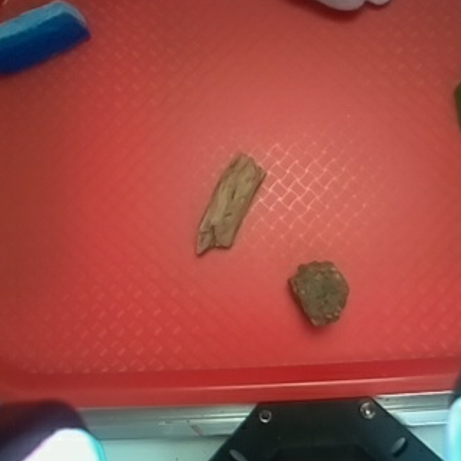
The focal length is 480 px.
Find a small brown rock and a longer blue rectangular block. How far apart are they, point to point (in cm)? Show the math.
Small brown rock: pixel (319, 293), depth ≈ 28.2 cm
Longer blue rectangular block: pixel (28, 38), depth ≈ 28.8 cm
Difference in the image plane ≈ 24.2 cm
Depth difference = 28.8 - 28.2 = 0.6 cm
Distance = sqrt(difference in the image plane^2 + depth difference^2) = sqrt(24.2^2 + 0.6^2) = 24.2 cm
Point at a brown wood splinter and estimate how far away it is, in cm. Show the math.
Pixel: (228, 205)
Edges: (205, 253), (251, 158)
Apparent size = sqrt((251 - 205)^2 + (253 - 158)^2) = 106 px
Actual size ≈ 6.5 cm
Depth = focal length * actual size / apparent size = 480 * 6.5 / 106 = 29.4 cm
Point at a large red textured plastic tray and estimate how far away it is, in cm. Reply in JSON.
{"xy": [274, 343], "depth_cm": 29.2}
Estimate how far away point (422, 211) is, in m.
0.301
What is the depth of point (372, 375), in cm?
28.2
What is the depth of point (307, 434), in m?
0.271
